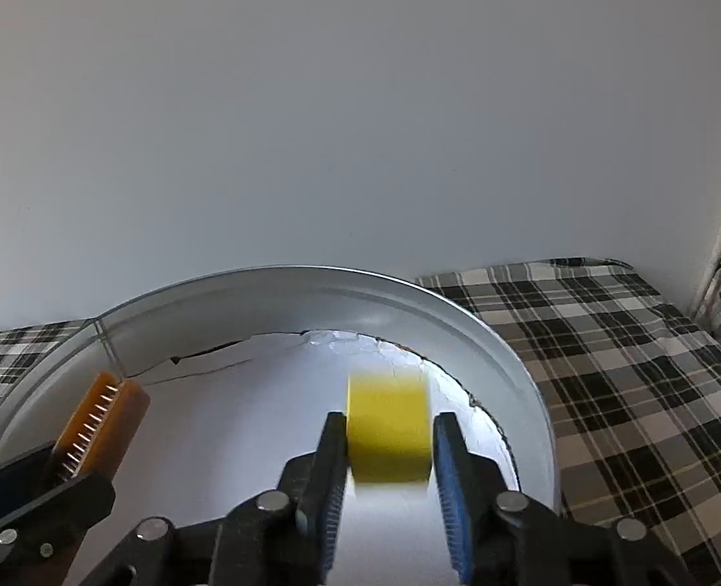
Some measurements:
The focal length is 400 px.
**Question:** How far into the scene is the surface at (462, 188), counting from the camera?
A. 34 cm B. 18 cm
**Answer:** A

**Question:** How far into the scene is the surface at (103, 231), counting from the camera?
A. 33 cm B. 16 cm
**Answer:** A

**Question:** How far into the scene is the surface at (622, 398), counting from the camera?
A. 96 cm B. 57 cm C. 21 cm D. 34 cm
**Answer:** C

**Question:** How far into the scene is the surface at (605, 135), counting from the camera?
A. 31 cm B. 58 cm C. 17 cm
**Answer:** A

